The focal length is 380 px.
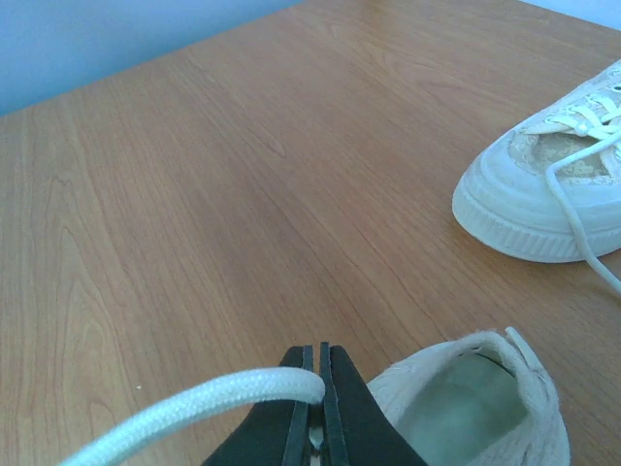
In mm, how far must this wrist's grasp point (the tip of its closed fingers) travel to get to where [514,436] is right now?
74

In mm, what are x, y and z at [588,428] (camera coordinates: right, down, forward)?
(135, 95, 183)

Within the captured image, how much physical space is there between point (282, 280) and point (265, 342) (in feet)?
0.150

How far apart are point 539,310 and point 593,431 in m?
0.065

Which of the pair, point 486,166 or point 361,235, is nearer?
point 486,166

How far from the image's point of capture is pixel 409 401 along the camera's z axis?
14.0 cm

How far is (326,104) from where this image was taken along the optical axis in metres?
0.396

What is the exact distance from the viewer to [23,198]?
0.375 meters

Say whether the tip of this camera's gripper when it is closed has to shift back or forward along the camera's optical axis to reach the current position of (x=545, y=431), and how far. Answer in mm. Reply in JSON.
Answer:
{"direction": "forward", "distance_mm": 26}

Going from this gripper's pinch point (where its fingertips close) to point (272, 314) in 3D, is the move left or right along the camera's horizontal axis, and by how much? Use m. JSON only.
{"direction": "left", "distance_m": 0.027}

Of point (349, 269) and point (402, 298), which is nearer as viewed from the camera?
point (402, 298)

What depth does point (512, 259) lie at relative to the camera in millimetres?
247

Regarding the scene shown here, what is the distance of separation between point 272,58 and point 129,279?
1.093 feet

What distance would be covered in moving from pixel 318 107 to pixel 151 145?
180 millimetres

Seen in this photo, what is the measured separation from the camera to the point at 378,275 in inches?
10.08

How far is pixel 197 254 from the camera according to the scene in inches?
11.53

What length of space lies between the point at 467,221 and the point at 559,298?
0.228 feet

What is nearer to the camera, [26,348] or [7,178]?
[26,348]

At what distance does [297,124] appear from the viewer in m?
0.380

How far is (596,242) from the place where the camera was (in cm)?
21.8

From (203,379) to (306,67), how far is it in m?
0.368

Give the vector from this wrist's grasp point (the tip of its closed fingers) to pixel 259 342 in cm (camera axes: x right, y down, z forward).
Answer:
(-3.3, 3.5, 14.4)

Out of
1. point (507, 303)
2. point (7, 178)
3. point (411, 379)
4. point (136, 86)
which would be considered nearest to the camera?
point (411, 379)

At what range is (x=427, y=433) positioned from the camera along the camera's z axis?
0.160 meters

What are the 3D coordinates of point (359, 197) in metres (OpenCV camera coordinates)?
(0.039, -0.028, 0.304)

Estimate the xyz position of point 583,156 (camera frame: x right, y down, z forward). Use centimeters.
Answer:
(16.2, -4.5, 22.4)

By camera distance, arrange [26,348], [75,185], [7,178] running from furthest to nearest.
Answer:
[7,178] → [75,185] → [26,348]
